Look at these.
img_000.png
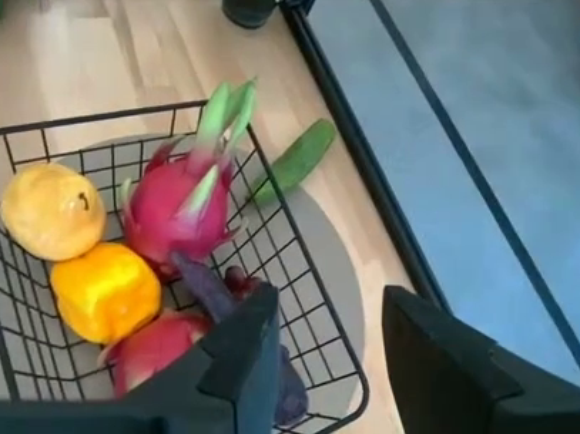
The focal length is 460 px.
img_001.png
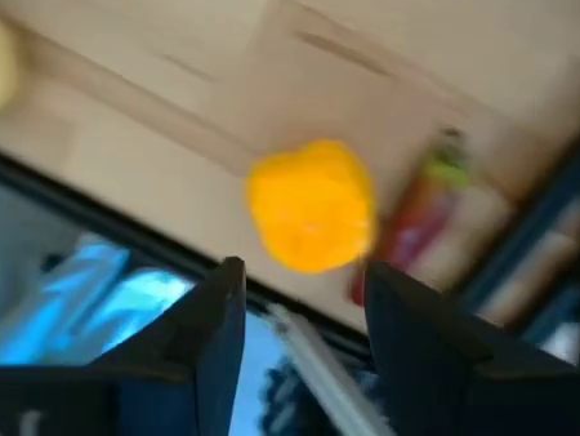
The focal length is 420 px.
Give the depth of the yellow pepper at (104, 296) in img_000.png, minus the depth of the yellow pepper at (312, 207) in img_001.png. 13 cm.
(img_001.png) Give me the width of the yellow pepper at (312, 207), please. Around 7 cm.
